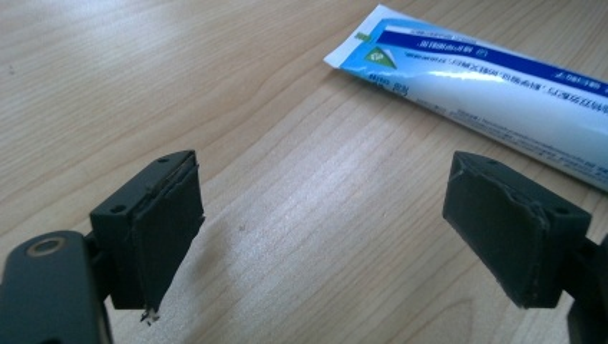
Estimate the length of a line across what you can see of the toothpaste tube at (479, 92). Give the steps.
Actual size ~ 3.8 cm
Edge pixels: (465, 125), (501, 47)
Apparent size = sqrt((501 - 465)**2 + (125 - 47)**2) = 86 px
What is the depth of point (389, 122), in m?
0.15
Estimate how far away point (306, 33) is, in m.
0.17
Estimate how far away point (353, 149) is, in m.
0.14
